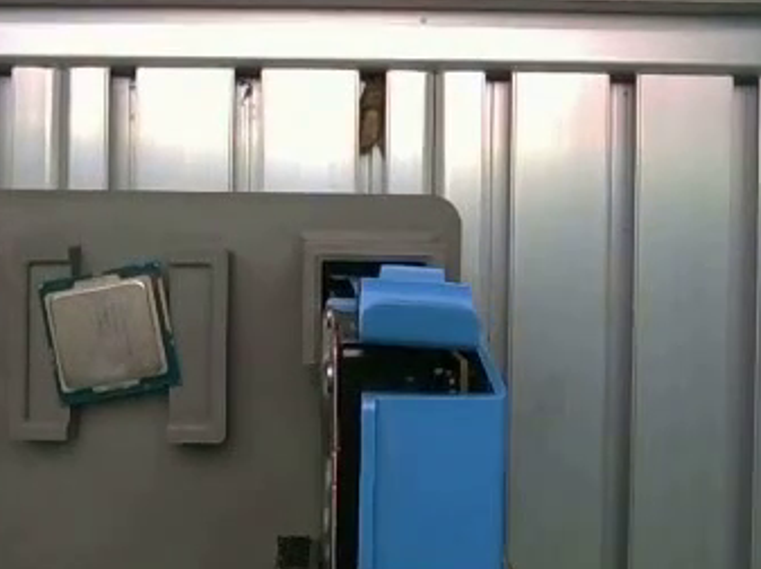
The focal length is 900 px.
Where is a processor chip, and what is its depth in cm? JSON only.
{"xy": [107, 321], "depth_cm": 26.4}
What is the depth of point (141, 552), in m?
0.278
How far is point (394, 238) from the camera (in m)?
0.277
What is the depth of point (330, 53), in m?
0.286
